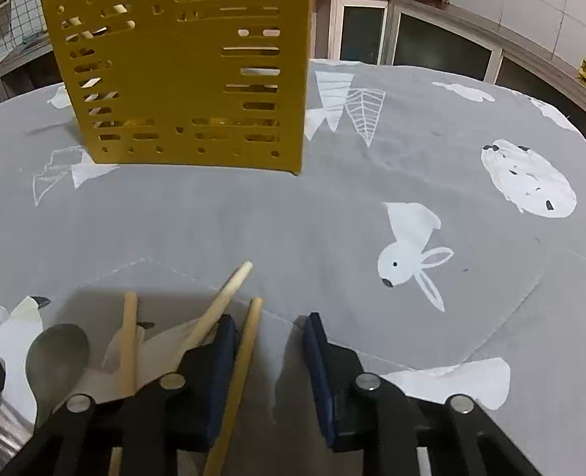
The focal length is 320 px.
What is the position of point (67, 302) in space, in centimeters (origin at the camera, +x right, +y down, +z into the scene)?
(-10.8, 3.1, 12.3)

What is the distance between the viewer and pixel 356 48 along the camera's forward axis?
3.817ft

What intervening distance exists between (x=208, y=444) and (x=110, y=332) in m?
0.083

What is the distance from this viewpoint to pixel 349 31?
1.083 metres

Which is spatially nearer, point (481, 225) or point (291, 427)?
point (291, 427)

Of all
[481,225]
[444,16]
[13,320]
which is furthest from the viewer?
[444,16]

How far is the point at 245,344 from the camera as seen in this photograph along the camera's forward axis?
0.117m

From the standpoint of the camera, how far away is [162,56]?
13.3cm

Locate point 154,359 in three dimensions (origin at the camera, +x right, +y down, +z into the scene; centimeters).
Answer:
(-5.4, 4.9, 11.1)

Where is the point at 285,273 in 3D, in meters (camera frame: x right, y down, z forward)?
(-0.003, 0.016, 0.141)

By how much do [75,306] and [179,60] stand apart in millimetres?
133

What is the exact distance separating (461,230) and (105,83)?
0.221 meters

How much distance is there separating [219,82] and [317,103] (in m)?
0.111

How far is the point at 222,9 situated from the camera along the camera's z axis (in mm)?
115

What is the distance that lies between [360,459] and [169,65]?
0.643ft

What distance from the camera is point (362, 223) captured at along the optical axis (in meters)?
0.162

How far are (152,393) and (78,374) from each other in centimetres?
6.8

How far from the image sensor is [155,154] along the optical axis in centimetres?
18.4

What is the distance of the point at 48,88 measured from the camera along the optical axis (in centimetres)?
27.9

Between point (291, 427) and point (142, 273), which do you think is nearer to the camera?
point (291, 427)

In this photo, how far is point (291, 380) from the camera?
0.111m

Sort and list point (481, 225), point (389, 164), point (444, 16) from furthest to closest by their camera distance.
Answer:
1. point (444, 16)
2. point (389, 164)
3. point (481, 225)

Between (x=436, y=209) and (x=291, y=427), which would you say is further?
(x=436, y=209)
